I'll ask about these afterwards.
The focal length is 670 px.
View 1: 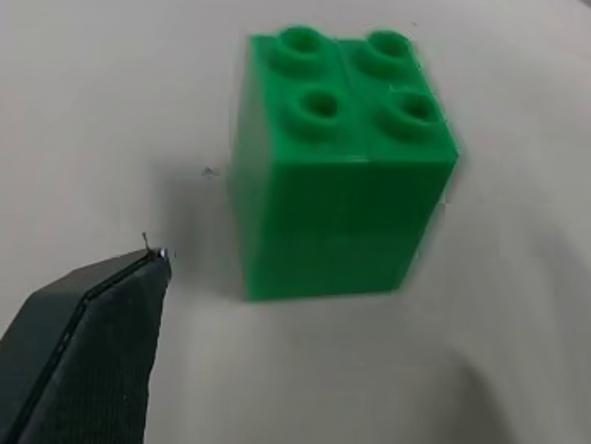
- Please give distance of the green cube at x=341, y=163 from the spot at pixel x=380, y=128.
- 1.1 centimetres
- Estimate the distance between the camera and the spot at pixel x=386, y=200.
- 11.0 centimetres
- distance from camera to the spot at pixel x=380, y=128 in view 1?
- 10.8 centimetres
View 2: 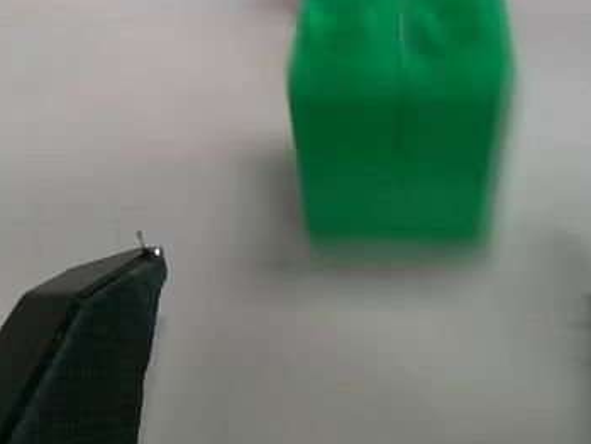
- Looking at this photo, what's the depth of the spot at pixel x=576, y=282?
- 10.1 centimetres
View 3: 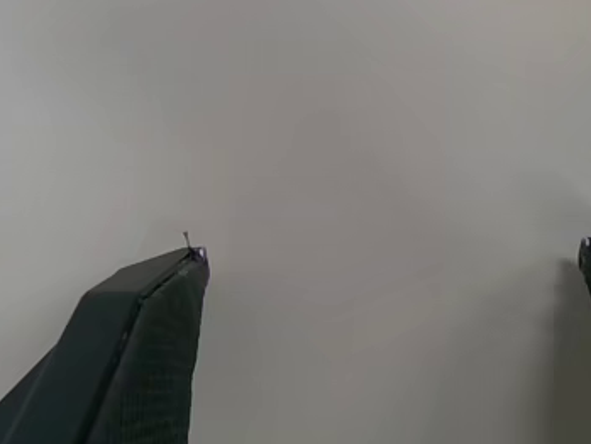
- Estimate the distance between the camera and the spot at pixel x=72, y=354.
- 6.8 centimetres
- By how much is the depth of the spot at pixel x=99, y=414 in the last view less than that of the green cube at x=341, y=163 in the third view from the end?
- 4.1 centimetres
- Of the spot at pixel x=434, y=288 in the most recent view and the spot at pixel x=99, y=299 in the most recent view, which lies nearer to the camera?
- The spot at pixel x=99, y=299 in the most recent view
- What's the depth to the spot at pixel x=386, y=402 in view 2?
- 9.1 centimetres
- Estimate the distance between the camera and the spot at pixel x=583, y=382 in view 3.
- 9.4 centimetres
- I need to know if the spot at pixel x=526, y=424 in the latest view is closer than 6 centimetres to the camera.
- No
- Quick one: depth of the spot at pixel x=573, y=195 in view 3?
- 10.5 centimetres
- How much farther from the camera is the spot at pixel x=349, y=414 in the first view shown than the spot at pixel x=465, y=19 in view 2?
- 2.0 centimetres
